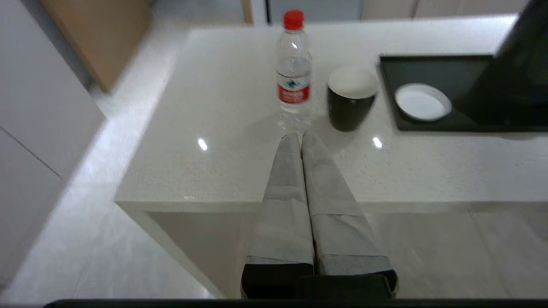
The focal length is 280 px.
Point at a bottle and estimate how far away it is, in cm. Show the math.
Position in the image: (293, 65)
Endpoints: (276, 67), (311, 67)
Span in pixels = 311 - 276 = 35 px
Actual span ≈ 5.8 cm
Depth = focal length * actual span / span in pixels = 280 * 5.8 / 35 = 46.4 cm
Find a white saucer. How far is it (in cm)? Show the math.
Position in the image: (421, 101)
Endpoints: (397, 89), (446, 114)
Span in pixels = sqrt((446 - 397)^2 + (114 - 89)^2) = 55 px
Actual span ≈ 10.8 cm
Depth = focal length * actual span / span in pixels = 280 * 10.8 / 55 = 55.0 cm
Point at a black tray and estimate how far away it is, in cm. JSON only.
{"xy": [448, 72], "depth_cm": 63.5}
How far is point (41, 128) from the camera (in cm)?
132.8
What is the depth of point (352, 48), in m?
0.725
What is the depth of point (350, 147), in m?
0.521
